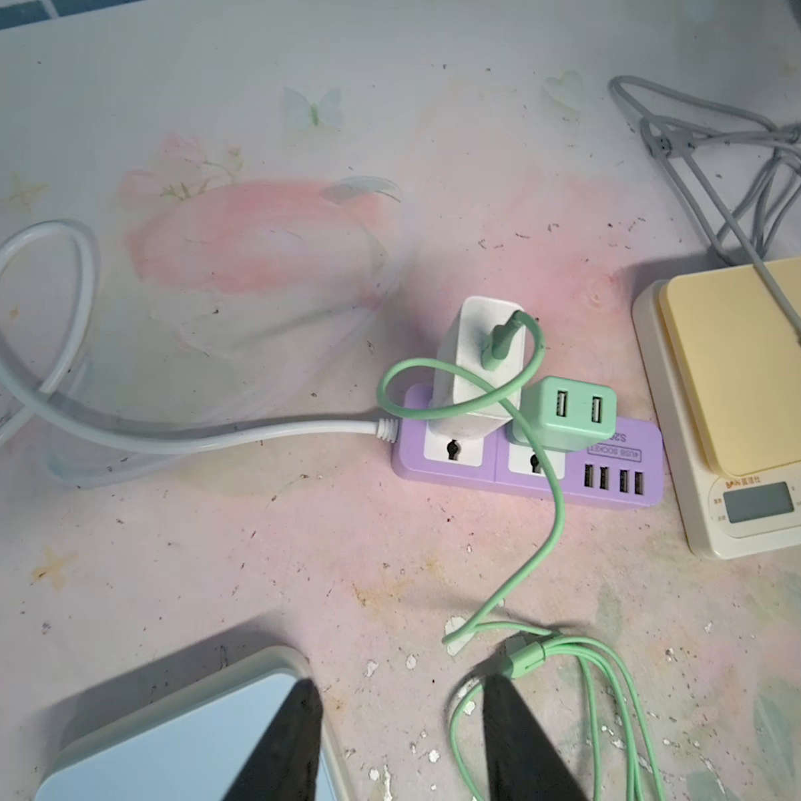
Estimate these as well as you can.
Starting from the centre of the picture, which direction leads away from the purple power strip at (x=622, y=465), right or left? Left
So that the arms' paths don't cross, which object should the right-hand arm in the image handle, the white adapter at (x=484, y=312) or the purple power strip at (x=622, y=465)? The purple power strip
